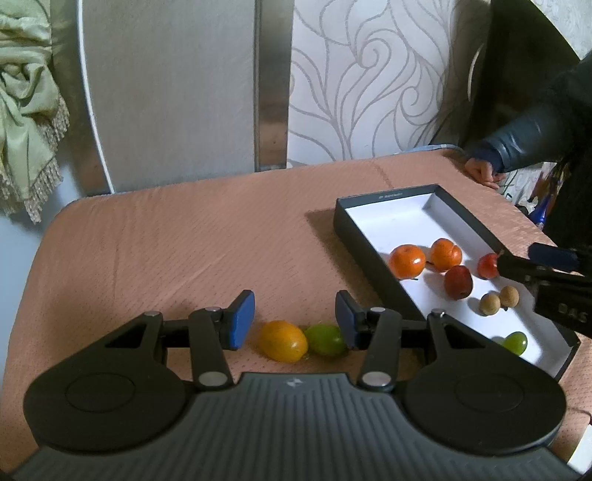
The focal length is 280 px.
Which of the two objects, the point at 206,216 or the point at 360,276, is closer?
the point at 360,276

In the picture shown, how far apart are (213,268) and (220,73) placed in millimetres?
305

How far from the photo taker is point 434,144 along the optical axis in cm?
61.8

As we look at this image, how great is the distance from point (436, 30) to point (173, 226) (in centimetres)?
67.8

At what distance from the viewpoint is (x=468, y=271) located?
0.821 feet

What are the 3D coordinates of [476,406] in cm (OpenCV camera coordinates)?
(4.1, 4.0, 4.4)

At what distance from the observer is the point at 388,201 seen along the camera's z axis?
345 millimetres

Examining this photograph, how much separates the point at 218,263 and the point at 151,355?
22.2 centimetres

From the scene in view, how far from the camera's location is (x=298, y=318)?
0.24m

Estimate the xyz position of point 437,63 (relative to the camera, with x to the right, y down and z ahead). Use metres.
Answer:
(0.338, -0.411, 0.510)

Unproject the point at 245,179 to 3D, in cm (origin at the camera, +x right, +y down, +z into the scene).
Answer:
(-8.0, -8.5, 42.0)

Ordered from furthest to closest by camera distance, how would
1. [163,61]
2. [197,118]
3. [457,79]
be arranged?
[457,79] > [197,118] > [163,61]

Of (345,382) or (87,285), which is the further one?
(87,285)

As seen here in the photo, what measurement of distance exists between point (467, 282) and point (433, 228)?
0.12 metres

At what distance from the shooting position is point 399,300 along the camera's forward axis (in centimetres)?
22.9

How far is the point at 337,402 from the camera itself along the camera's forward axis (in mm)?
54

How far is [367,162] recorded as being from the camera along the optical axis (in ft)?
1.60

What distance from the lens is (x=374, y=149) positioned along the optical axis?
24.72 inches

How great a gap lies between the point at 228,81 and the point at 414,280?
39.2 cm

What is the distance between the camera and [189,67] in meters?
0.35

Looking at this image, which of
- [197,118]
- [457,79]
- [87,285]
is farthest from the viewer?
[457,79]

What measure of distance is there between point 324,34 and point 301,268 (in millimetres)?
431

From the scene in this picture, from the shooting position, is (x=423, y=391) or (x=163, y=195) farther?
(x=163, y=195)
